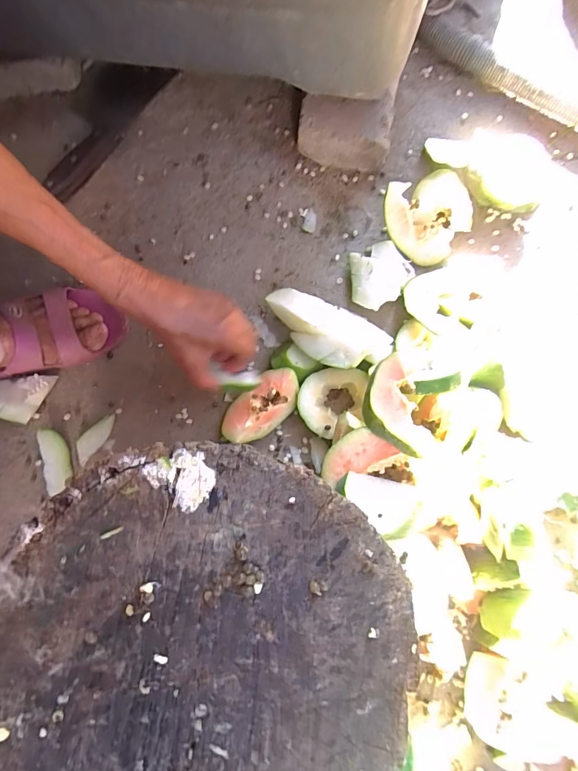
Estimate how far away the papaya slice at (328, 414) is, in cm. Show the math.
Opposite edges: (296, 403), (363, 403)
True size: about 6.9 cm
Size in the image = 363 - 296 = 67 px
Focal length: about 420 px
Distance = focal length * true size / size in the image = 420 * 6.9 / 67 = 43.3 cm
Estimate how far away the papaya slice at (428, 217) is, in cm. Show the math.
Opposite edges: (431, 172), (431, 267)
True size: about 10.9 cm
Size in the image = 267 - 172 = 95 px
Distance = focal length * true size / size in the image = 420 * 10.9 / 95 = 48.2 cm
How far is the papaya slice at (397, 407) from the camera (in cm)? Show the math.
Opposite edges: (379, 362), (420, 457)
True size: about 8.9 cm
Size in the image = sqrt((420 - 379)^2 + (457 - 362)^2) = 103 px
Distance = focal length * true size / size in the image = 420 * 8.9 / 103 = 36.3 cm
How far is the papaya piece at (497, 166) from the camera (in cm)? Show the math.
Opposite edges: (424, 153), (554, 168)
True size: about 16.0 cm
Size in the image = sqrt((554 - 424)^2 + (168 - 153)^2) = 131 px
Distance = focal length * true size / size in the image = 420 * 16.0 / 131 = 51.3 cm
